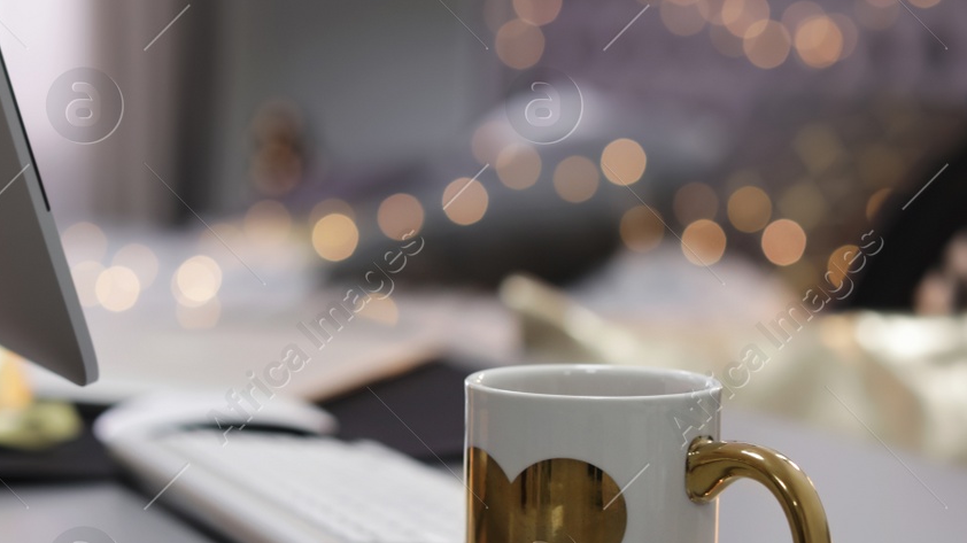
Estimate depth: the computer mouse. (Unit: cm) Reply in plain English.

The computer mouse appears at a camera distance of 94.0 centimetres.

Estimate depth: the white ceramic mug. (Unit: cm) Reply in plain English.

The white ceramic mug appears at a camera distance of 64.0 centimetres.

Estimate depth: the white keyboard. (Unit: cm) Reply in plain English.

The white keyboard appears at a camera distance of 80.3 centimetres.

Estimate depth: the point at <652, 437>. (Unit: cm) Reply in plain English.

The point at <652, 437> appears at a camera distance of 64.0 centimetres.

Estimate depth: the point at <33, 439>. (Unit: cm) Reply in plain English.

The point at <33, 439> appears at a camera distance of 94.5 centimetres.

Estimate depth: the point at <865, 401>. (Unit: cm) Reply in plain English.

The point at <865, 401> appears at a camera distance of 121.9 centimetres.

